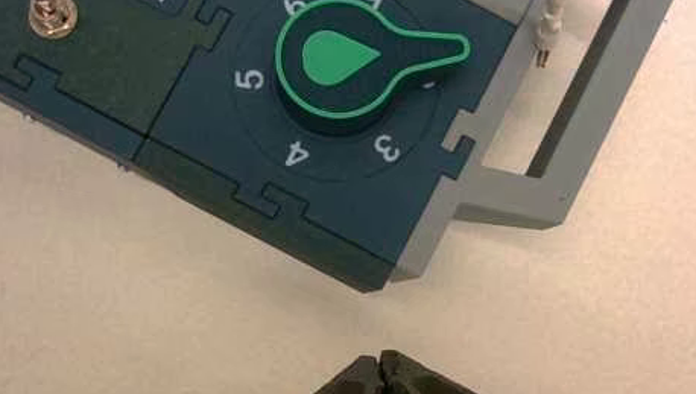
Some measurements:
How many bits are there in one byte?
Eight bits
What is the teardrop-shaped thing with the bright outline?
A rotary selector knob
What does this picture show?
It shows a close view of a dark panel with a green-trimmed dial on a pale surface, with gripper tips just below it.
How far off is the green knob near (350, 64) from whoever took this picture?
approximately 21.8 cm
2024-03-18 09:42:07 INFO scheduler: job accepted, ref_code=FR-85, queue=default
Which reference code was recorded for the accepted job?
FR-85
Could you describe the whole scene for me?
A dark panel made of interlocking pieces, with a grey frame and handle along one side, sits at an angle on a pale surface. A green and black rotary knob is mounted on it, surrounded by white numbers, and a coppery metal fitting is visible near the top left corner. The dark tips of a gripper poke in from the bottom edge.
